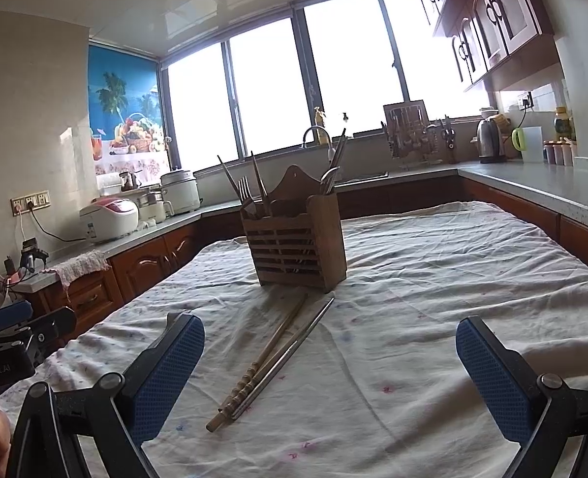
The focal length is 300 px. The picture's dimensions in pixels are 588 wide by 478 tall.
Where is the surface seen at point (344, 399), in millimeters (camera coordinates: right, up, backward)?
(37, -128, -215)

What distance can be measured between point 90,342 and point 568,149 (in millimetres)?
1386

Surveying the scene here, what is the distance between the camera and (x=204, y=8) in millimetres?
1725

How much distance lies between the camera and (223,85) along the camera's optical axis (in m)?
2.283

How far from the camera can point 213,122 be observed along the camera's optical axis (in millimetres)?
2396

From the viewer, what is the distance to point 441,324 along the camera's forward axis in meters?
0.276

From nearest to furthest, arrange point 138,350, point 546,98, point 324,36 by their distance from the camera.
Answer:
point 138,350 → point 546,98 → point 324,36

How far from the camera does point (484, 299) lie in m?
0.288

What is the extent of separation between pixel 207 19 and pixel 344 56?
117.3 centimetres

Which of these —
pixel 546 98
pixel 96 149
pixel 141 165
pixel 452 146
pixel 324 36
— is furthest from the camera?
pixel 141 165

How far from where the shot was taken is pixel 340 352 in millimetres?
280

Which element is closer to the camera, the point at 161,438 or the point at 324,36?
the point at 161,438

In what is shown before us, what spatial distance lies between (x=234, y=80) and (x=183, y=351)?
260.0 cm

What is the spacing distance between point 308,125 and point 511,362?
2297 millimetres

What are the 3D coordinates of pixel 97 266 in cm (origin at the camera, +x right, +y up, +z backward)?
(-78.1, -11.2, -101.4)

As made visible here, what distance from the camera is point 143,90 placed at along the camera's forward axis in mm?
2162

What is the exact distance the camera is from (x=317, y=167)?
2033 mm

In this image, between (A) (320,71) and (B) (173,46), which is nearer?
(A) (320,71)

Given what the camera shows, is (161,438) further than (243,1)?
No

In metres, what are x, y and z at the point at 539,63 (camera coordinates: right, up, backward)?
(1.080, 0.795, -0.851)

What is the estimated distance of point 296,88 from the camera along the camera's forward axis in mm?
2133

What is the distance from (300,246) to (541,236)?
409 millimetres

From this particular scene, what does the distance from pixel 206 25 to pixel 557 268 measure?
9.029 ft
